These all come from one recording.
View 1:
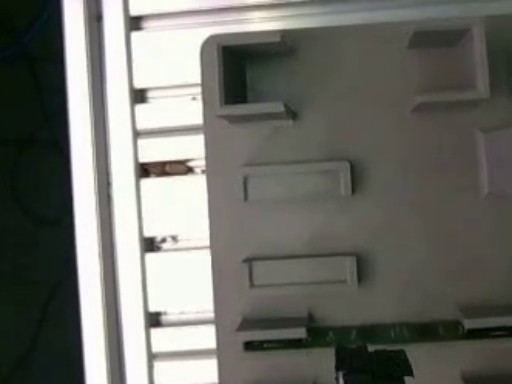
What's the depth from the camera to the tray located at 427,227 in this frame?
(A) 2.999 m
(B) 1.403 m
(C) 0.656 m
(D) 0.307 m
(D) 0.307 m

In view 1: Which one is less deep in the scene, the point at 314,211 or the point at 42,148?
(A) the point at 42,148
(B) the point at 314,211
(B) the point at 314,211

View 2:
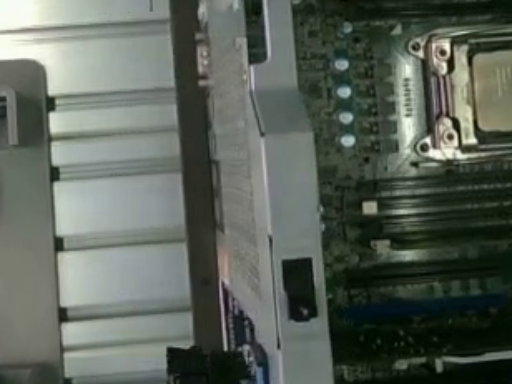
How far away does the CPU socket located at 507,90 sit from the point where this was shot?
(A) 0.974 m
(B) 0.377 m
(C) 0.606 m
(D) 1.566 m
(B) 0.377 m

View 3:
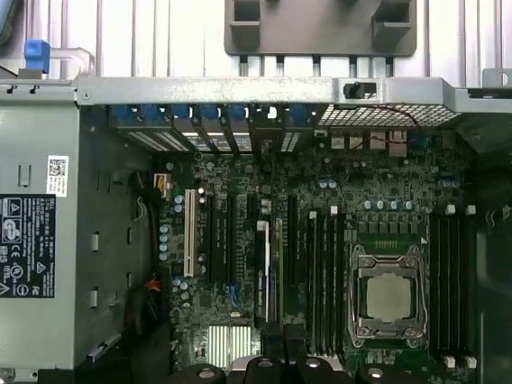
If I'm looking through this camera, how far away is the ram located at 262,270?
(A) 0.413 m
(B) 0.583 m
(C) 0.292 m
(C) 0.292 m

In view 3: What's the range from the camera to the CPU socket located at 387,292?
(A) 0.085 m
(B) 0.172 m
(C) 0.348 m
(C) 0.348 m

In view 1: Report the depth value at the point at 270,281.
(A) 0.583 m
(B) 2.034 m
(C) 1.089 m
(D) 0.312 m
(D) 0.312 m

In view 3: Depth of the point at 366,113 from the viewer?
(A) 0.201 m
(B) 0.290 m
(B) 0.290 m

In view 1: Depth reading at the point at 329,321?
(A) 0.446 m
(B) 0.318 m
(B) 0.318 m

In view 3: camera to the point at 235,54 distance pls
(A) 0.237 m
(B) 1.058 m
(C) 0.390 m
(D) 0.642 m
(C) 0.390 m

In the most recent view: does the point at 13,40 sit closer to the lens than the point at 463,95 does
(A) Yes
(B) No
(B) No

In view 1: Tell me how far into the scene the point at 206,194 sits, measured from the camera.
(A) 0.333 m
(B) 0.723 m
(A) 0.333 m

